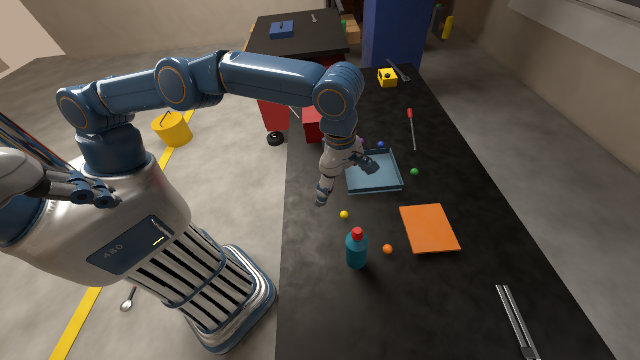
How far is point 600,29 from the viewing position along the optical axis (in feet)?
6.348

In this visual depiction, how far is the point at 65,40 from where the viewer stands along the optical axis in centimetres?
449.1

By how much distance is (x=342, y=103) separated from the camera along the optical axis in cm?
35.3

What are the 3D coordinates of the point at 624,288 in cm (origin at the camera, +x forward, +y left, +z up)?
(138.8, -178.4, -63.6)

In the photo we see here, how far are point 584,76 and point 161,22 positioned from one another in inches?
239.55

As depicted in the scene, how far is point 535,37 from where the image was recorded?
8.631 ft

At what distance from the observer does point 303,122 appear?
43.96 inches

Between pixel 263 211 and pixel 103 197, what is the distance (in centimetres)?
168.1

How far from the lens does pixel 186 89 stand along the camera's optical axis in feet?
1.418

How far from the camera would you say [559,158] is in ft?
6.733

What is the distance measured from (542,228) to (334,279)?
1762 millimetres

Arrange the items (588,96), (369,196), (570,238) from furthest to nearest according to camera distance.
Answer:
1. (588,96)
2. (570,238)
3. (369,196)

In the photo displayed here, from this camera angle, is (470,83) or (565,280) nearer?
(565,280)

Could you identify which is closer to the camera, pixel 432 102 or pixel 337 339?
pixel 337 339

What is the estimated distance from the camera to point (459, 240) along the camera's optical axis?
0.814m

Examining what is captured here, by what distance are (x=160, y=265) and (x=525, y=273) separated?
123.6cm

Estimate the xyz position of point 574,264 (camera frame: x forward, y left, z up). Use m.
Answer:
(1.496, -1.607, -0.534)

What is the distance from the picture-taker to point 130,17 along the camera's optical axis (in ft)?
14.003

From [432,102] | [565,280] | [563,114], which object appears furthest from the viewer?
[563,114]

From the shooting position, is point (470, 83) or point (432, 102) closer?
point (432, 102)

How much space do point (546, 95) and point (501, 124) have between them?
731 mm

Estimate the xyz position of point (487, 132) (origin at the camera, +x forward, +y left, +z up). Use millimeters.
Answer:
(2343, -1656, 470)

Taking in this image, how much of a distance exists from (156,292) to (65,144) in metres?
3.253
